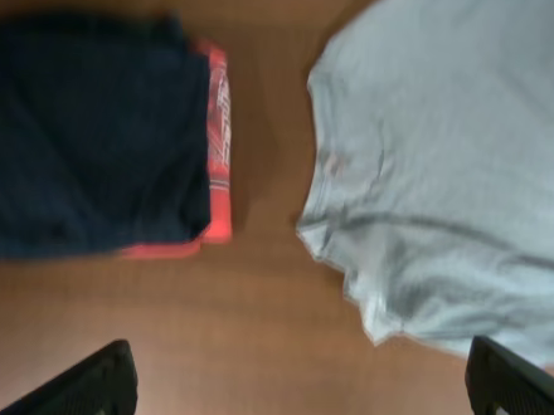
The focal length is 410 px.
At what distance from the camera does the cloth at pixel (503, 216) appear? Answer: 417 millimetres
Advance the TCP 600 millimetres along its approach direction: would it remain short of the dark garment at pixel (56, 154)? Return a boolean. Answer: False
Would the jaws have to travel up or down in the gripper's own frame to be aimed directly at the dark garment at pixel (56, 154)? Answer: Down
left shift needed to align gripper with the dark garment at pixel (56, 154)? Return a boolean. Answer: True
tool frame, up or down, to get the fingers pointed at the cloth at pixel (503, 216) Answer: Down
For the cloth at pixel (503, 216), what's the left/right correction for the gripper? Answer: 203 millimetres to the right
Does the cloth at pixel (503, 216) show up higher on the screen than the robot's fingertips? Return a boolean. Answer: True
